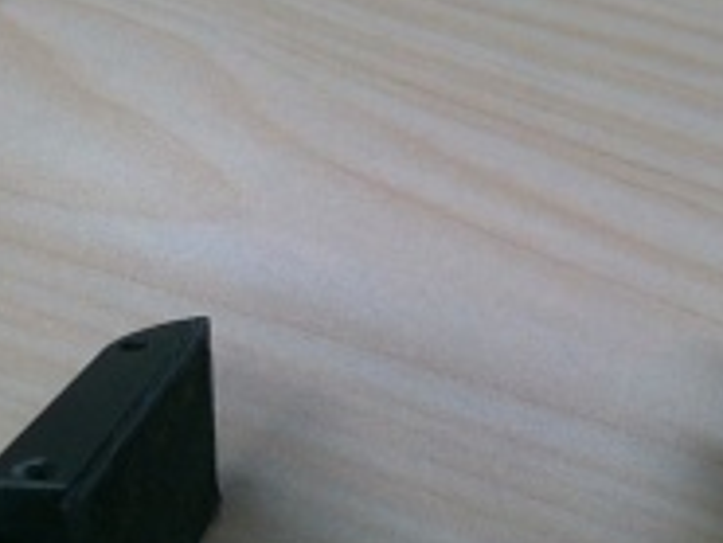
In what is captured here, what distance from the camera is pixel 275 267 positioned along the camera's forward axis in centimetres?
12.3

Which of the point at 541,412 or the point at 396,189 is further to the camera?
the point at 396,189

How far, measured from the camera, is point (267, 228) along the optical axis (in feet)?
0.41

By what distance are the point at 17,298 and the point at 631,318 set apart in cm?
8.6

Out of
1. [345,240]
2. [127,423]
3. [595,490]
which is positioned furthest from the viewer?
[345,240]

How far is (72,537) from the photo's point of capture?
0.199 feet

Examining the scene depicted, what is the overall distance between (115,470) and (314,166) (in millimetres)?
75

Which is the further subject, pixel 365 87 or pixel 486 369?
pixel 365 87

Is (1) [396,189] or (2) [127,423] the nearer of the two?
(2) [127,423]

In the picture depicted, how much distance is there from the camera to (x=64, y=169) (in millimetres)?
134

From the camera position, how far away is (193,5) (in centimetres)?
15.4

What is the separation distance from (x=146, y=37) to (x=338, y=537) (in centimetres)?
9.4

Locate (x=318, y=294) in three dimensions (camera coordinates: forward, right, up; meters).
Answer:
(0.120, -0.006, -0.003)

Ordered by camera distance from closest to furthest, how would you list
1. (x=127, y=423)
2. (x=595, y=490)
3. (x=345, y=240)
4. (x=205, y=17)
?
(x=127, y=423) < (x=595, y=490) < (x=345, y=240) < (x=205, y=17)

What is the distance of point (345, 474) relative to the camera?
10.5 cm

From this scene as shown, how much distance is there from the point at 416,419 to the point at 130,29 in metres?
0.09

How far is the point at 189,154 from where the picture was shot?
0.444ft

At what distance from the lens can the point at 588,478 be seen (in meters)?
0.10

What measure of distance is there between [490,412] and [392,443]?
1.3cm

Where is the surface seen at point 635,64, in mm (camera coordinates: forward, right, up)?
(142, 46, 35)

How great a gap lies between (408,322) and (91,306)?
0.04 metres

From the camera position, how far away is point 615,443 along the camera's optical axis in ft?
0.35

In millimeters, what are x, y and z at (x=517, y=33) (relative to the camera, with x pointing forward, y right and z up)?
(147, 27, 41)
